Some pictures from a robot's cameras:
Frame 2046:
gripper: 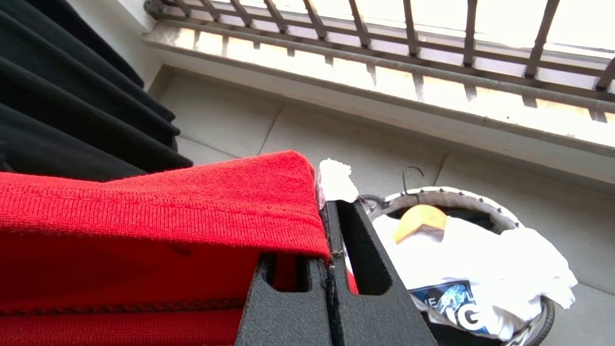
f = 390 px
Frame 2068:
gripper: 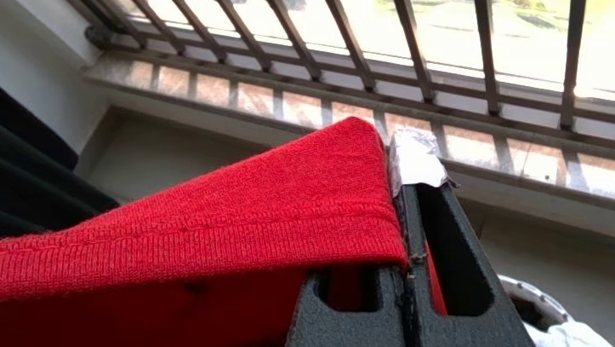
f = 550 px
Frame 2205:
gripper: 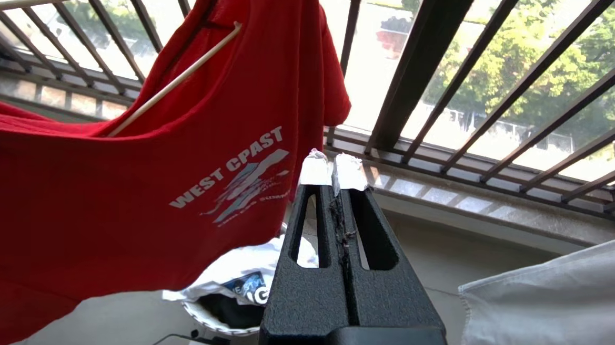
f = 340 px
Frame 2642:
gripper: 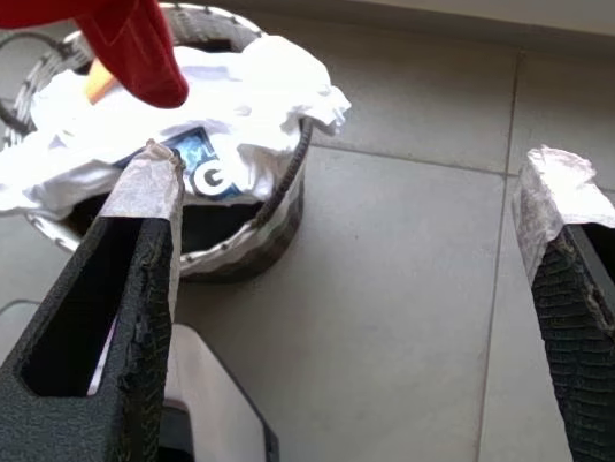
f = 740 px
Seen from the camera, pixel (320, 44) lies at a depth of 1.30 metres.
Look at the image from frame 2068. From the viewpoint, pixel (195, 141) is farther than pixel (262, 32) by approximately 0.46 metres.
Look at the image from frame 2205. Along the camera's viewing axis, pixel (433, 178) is 1.09 metres out.
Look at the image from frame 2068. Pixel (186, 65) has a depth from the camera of 1.44 metres.
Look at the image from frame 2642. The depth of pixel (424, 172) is 1.24 metres.
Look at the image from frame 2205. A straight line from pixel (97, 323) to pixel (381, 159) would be 1.17 metres long.
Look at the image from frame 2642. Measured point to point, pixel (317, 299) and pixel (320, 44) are 0.45 metres apart.
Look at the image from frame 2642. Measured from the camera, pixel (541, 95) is 1.25 metres away.
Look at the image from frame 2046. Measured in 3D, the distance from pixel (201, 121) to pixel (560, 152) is 1.26 metres.
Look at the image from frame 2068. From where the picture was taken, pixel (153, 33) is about 1.49 metres away.
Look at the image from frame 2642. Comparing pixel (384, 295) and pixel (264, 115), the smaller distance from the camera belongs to pixel (264, 115).
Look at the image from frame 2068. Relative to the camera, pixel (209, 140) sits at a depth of 1.69 metres.
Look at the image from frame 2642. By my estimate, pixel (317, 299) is 1.21 metres from the camera.
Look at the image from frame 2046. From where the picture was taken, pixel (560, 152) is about 0.97 metres away.
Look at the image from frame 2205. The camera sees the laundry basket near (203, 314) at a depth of 0.92 metres.
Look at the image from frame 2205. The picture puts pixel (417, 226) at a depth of 1.28 metres.
